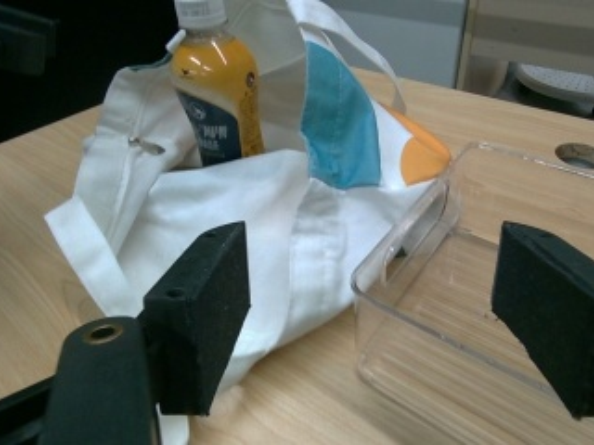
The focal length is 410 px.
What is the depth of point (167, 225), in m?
0.301
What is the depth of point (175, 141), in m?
0.359
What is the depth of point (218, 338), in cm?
7.9
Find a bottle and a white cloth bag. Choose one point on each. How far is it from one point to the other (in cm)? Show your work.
Bottle: at (214, 62), depth: about 26.4 cm
White cloth bag: at (316, 208), depth: about 24.8 cm
Offset across the image: about 11.8 cm
Depth offset = 26.4 - 24.8 = 1.6 cm
Straight-line distance = sqrt(offset across the image^2 + depth offset^2) = sqrt(11.8^2 + 1.6^2) = 11.9 cm
